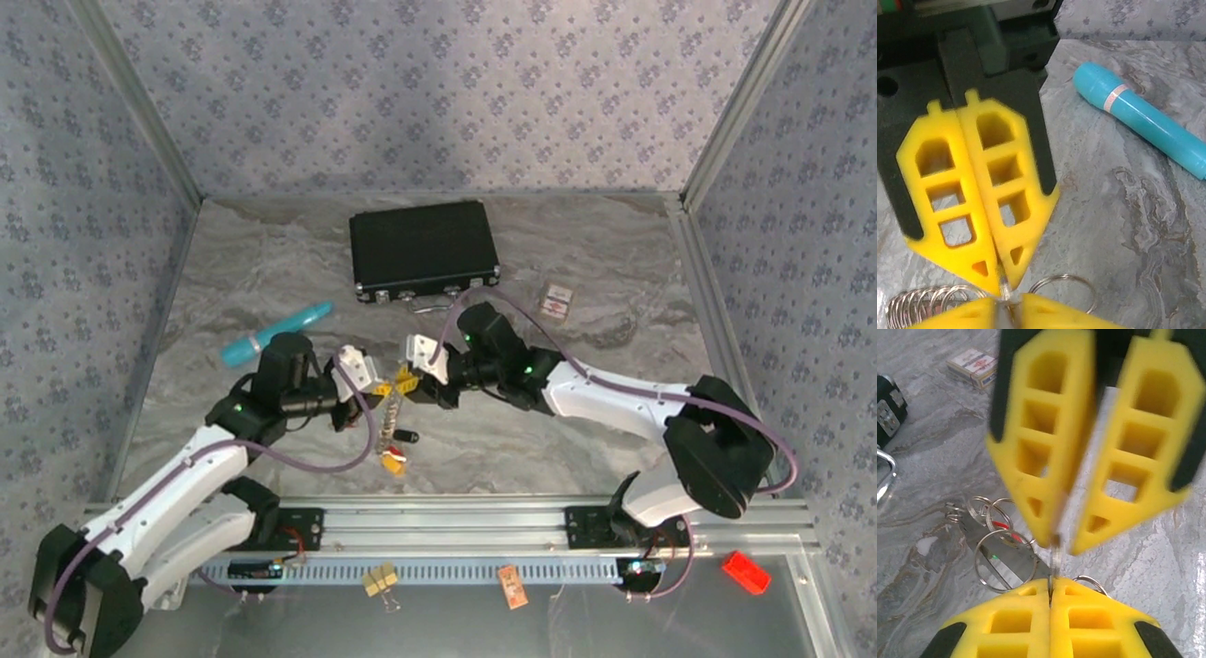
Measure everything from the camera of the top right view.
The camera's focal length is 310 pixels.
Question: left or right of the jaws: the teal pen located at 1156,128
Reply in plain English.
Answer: Right.

